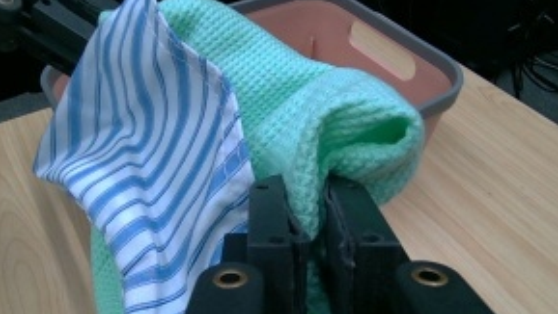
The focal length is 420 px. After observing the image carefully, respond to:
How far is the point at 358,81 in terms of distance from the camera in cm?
10.6

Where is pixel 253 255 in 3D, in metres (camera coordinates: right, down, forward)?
(-0.004, 0.017, 0.073)

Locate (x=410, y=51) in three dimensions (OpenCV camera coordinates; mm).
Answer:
(107, -86, 350)

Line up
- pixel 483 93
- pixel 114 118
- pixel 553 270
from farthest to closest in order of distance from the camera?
pixel 483 93
pixel 553 270
pixel 114 118

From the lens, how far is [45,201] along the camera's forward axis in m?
0.328

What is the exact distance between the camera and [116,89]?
0.455 ft

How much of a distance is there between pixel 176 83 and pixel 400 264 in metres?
0.084

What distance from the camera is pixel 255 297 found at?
62 mm

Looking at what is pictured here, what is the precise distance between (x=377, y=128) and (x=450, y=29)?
1.609 metres

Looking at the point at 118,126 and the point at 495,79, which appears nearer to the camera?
the point at 118,126

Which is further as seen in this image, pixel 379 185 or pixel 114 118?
pixel 114 118

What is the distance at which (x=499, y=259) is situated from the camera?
0.304 metres

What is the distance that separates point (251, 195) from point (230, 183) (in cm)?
1.4

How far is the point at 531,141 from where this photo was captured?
0.395m

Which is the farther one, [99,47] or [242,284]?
[99,47]

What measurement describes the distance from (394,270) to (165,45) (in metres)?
0.088

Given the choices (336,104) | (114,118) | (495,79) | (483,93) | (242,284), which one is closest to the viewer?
(242,284)

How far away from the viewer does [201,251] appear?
10.6 cm

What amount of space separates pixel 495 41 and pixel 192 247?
162.7 centimetres

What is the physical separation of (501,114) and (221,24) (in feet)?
1.206

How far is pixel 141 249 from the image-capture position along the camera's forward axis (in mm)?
116

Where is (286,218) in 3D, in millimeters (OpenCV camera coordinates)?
(1, 12, 83)

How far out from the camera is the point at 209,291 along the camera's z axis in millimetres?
63
